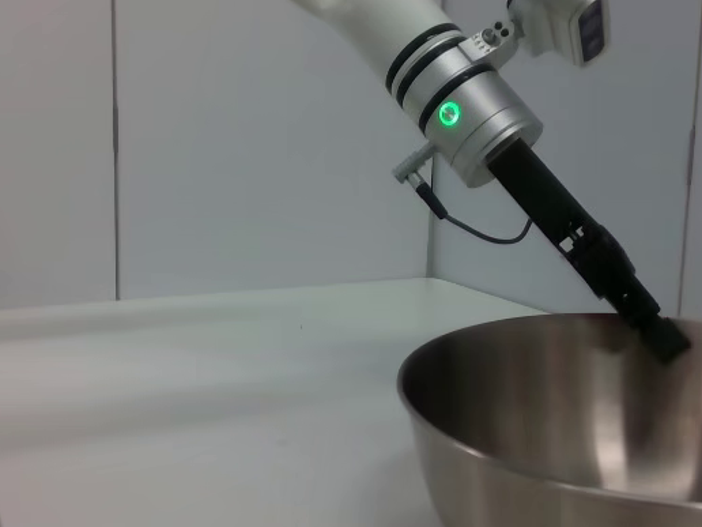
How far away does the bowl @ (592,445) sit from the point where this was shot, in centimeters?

Close to 45.7 cm.

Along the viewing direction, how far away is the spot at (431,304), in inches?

Roughly 36.9 in.

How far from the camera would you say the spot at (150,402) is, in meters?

Around 0.583 m.

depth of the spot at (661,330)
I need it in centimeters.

It's about 44.7 cm away.

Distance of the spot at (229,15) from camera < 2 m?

Yes

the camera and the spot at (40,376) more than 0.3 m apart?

Yes

